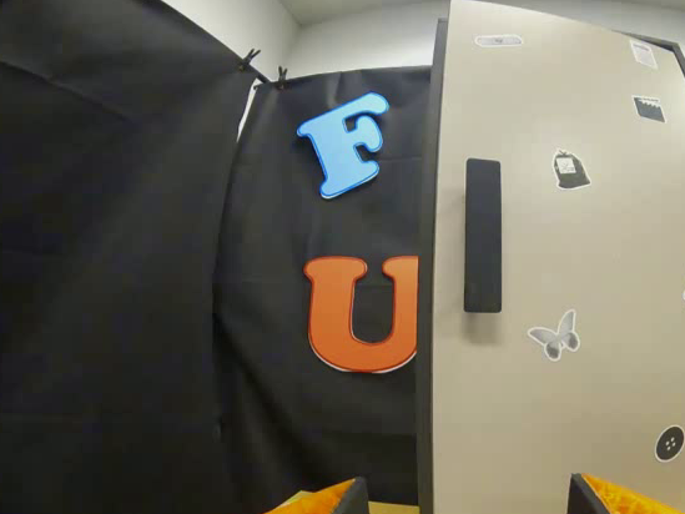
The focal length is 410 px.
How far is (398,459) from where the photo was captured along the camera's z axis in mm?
759

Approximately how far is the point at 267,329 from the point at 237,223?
32.1cm

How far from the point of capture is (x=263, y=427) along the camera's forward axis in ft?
2.971

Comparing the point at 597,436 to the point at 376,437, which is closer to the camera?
the point at 597,436

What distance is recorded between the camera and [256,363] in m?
0.931

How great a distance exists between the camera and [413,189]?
0.949 metres

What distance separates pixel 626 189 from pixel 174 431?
991 millimetres

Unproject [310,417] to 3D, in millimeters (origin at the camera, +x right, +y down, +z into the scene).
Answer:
(-95, 409, 861)

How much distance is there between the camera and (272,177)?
106.9 centimetres

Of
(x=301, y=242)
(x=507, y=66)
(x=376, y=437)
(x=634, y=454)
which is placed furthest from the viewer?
(x=301, y=242)

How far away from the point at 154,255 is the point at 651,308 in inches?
36.89

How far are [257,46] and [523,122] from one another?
168.8 centimetres

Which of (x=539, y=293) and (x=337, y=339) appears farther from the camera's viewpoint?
(x=337, y=339)

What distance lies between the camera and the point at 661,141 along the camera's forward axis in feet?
1.106

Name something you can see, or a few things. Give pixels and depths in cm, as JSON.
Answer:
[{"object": "black handle", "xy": [482, 235], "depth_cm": 32.1}]

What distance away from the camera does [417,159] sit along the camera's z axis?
97.4 cm

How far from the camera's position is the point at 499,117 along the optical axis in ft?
1.177

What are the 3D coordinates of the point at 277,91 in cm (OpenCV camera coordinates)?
(-24.7, -59.4, 118.6)
